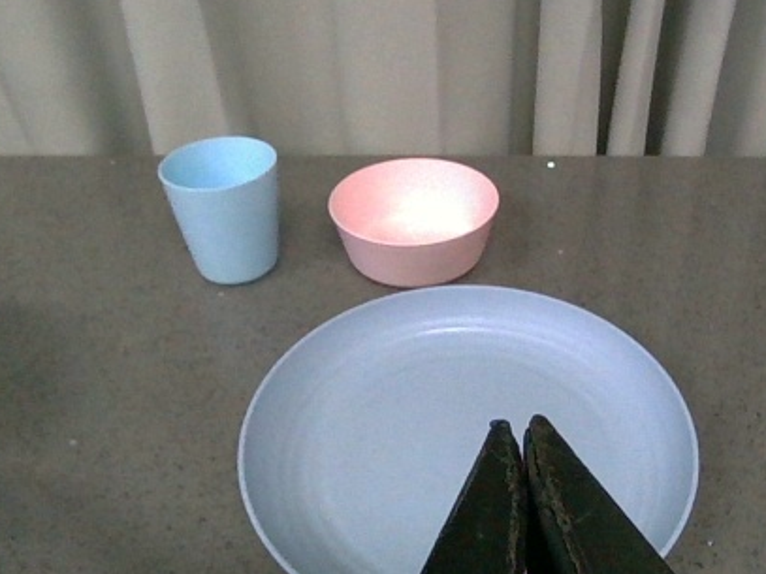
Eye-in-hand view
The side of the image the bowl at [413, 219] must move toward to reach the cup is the left.
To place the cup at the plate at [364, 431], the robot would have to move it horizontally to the right in the image.
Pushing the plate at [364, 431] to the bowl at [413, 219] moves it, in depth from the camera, farther
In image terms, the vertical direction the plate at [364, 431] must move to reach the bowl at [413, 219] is up.
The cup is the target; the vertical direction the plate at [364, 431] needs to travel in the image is up.
